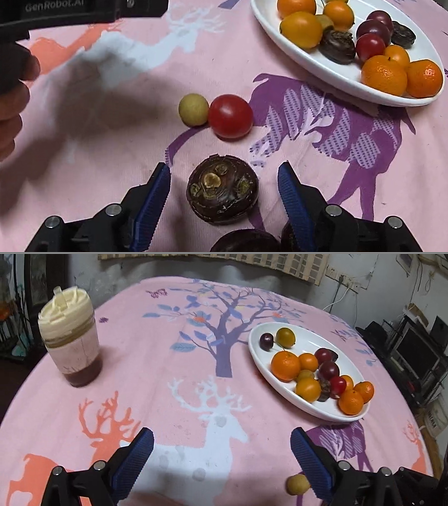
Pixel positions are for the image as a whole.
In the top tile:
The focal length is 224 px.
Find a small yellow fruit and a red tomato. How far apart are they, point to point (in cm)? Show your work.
Small yellow fruit: at (193, 109), depth ≈ 15.3 cm
Red tomato: at (230, 115), depth ≈ 14.4 cm
Gap across the image ≈ 2.6 cm
Depth gap = 15.3 − 14.4 = 0.9 cm
Distance = √(gap across the image² + depth gap²) = √(2.6² + 0.9²) = 2.8 cm
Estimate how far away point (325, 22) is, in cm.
19.7
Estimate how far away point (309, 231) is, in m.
0.069
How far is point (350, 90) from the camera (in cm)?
15.2
